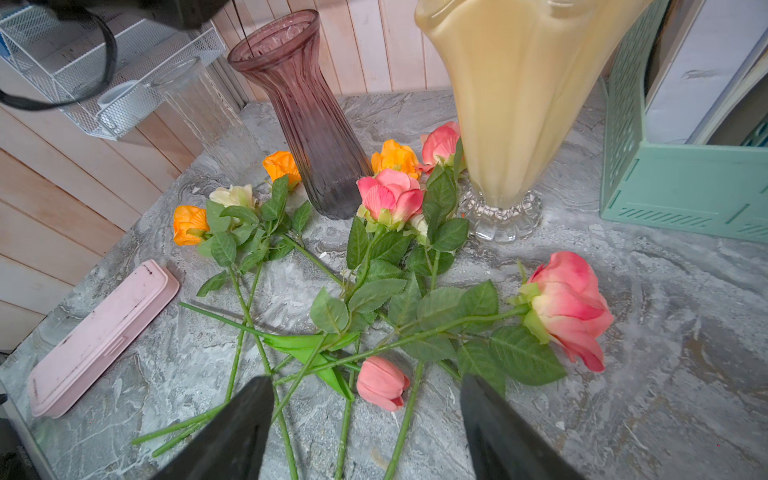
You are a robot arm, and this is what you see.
If a line-scan sensor read this frame column by column starting from the right edge, which would it capture first, the pink rose located at (390, 193) or the cream rose located at (232, 195)?
the pink rose
Suppose each object is pasted where the other one was. Is the pink rose located at (390, 193) now to the right or left of the cream rose located at (232, 195)?
left
